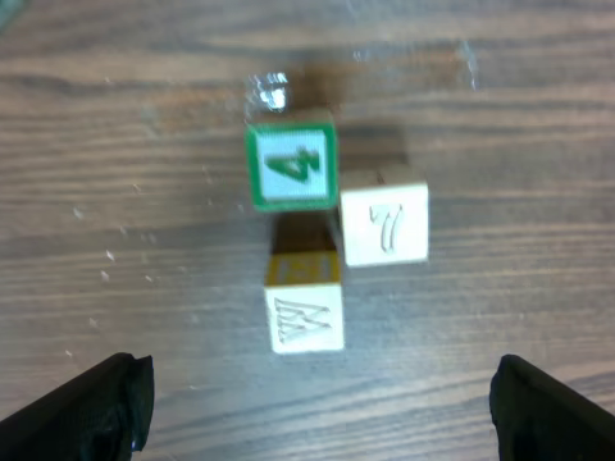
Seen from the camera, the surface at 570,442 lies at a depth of 2.6 inches.
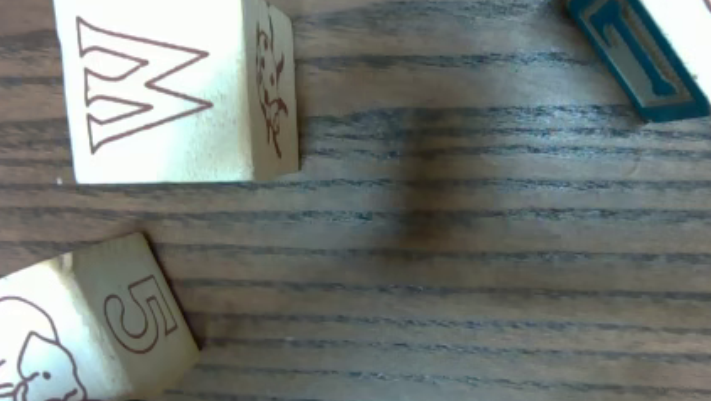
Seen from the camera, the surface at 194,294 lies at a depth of 4.9 inches.
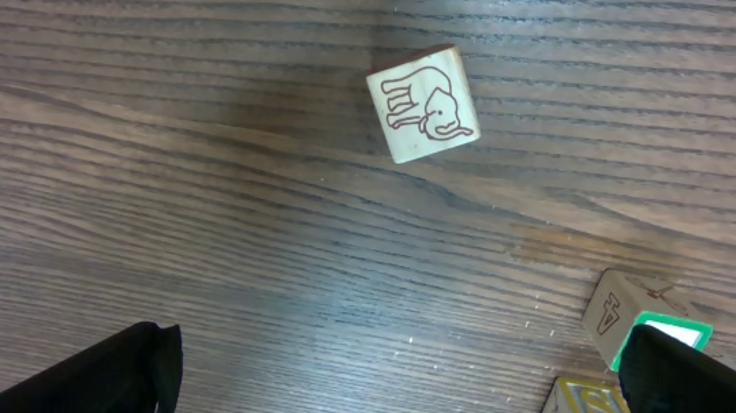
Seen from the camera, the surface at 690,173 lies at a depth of 6.7 inches.
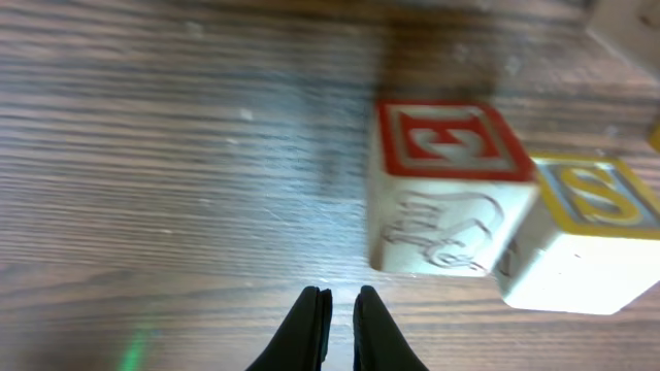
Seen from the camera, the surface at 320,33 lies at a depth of 2.9 inches.
